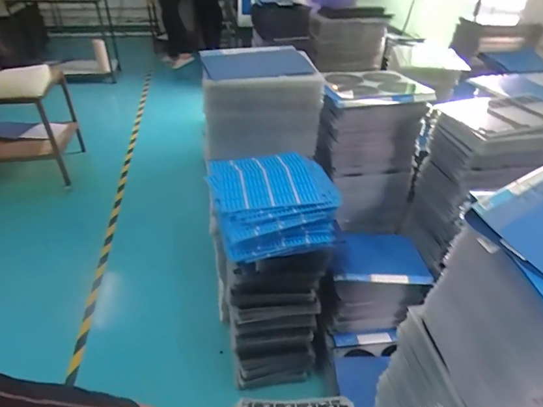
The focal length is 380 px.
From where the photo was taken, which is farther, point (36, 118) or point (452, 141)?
point (36, 118)

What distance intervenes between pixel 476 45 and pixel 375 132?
1.18 metres

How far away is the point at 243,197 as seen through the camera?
1.01 metres

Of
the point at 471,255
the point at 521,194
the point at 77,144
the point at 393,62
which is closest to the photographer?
the point at 521,194

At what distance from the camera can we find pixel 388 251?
1.37 m

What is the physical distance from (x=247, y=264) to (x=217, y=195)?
201 millimetres

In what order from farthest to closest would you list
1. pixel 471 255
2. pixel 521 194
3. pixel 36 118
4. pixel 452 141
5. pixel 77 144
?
pixel 77 144 → pixel 36 118 → pixel 452 141 → pixel 471 255 → pixel 521 194

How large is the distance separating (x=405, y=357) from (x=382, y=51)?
2.17m

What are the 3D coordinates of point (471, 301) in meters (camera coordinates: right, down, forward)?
(0.299, 0.147, 0.574)

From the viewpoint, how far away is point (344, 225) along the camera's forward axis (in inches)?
52.98

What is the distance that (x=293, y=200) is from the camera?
101.1cm

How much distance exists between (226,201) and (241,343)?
0.52 metres

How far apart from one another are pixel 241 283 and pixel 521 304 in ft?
2.43

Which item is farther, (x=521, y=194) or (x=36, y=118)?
(x=36, y=118)

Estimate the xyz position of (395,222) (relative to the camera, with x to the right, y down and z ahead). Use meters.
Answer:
(0.449, 0.067, 1.391)

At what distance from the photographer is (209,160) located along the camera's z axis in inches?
49.15

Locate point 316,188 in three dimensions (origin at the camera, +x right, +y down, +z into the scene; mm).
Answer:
(124, -42, 1054)

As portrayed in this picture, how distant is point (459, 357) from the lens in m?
0.59

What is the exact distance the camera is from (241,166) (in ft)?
3.66

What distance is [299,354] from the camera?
4.456 ft

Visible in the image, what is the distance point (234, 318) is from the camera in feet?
3.88

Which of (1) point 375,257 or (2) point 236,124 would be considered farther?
(1) point 375,257

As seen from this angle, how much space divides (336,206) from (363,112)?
1.004 feet
